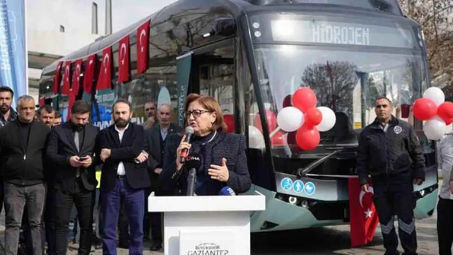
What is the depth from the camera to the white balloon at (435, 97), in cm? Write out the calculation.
Opposite edges: (425, 90), (444, 101)
Real size across the view ≈ 25.4 cm
Apparent size = sqrt((444 - 425)^2 + (101 - 90)^2) = 22 px
Focal length ≈ 620 px
Depth = focal length * real size / apparent size = 620 * 25.4 / 22 = 715.8 cm
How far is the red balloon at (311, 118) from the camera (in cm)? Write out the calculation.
Opposite edges: (313, 107), (313, 126)
Real size across the view ≈ 20.0 cm
Apparent size = 126 - 107 = 19 px
Depth = focal length * real size / apparent size = 620 * 20.0 / 19 = 652.6 cm
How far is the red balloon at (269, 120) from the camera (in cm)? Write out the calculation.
Opposite edges: (269, 110), (269, 132)
Real size across the view ≈ 24.9 cm
Apparent size = 132 - 110 = 22 px
Depth = focal length * real size / apparent size = 620 * 24.9 / 22 = 701.7 cm
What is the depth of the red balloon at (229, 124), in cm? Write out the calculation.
Opposite edges: (228, 113), (231, 132)
Real size across the view ≈ 22.4 cm
Apparent size = sqrt((231 - 228)^2 + (132 - 113)^2) = 19 px
Depth = focal length * real size / apparent size = 620 * 22.4 / 19 = 730.9 cm
